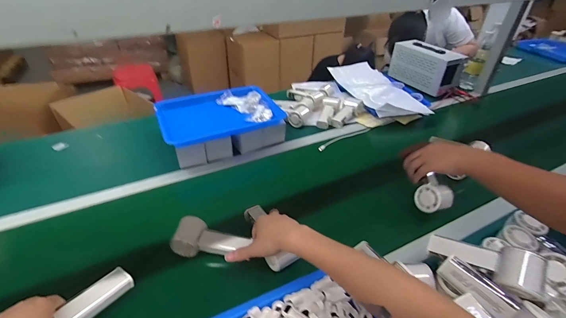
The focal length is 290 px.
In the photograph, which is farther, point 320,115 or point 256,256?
point 320,115

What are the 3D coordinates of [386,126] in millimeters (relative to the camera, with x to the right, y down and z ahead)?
(364, -115, 1014)

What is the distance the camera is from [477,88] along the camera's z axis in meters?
1.255

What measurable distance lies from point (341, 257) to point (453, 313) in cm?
13.6

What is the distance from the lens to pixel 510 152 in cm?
155.4

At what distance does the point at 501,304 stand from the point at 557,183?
8.18 inches

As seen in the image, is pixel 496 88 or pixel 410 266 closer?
pixel 410 266

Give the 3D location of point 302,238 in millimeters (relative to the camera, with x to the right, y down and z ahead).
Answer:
(29, 118, 430)

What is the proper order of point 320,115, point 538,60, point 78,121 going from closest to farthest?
point 320,115 < point 78,121 < point 538,60

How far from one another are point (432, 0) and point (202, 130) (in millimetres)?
634

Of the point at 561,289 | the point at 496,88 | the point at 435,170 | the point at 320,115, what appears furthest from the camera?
the point at 496,88

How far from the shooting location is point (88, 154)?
2.893 ft

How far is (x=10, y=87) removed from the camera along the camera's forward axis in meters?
1.814

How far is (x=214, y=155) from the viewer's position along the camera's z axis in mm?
800

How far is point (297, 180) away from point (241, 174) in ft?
0.661

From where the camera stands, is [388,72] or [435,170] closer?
[435,170]

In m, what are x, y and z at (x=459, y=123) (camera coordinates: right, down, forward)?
(0.774, -0.156, 1.270)

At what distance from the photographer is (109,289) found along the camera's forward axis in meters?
0.445

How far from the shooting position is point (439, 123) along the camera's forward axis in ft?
4.266

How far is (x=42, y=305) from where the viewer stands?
35.7 centimetres

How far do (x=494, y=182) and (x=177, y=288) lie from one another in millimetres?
596

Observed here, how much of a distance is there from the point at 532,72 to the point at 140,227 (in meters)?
2.118

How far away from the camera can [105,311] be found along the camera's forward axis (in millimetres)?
439
